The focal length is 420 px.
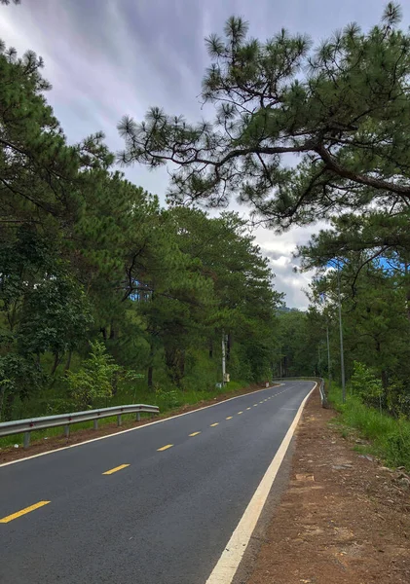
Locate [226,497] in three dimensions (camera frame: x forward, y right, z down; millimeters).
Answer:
(6152, 311, 2986)

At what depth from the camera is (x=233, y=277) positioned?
1437 inches

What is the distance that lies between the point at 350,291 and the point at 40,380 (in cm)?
1157

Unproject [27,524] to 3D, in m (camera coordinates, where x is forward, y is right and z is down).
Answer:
(4.93, -2.06, 2.70)

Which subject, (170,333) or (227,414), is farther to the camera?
(170,333)

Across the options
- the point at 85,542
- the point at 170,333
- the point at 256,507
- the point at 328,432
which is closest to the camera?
the point at 85,542

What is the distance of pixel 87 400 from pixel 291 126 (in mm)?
12654

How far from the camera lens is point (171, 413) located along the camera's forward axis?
2009 cm

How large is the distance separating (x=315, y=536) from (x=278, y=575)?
3.51 feet

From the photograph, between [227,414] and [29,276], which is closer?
[29,276]

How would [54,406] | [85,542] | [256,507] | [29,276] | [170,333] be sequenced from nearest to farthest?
[85,542] < [256,507] < [29,276] < [54,406] < [170,333]

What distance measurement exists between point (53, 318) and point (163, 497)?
10686 mm

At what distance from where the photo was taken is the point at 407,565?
3809 millimetres

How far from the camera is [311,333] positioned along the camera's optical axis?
72250 millimetres

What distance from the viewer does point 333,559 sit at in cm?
394

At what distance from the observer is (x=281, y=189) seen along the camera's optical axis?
9414 mm

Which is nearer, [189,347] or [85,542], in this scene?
[85,542]

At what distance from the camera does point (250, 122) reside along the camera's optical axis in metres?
7.32

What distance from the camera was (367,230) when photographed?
11.7 metres

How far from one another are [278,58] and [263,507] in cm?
696

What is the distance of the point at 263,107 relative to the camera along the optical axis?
297 inches

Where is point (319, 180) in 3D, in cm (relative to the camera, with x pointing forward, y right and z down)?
(944, 256, -248)

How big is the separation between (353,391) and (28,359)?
27358mm
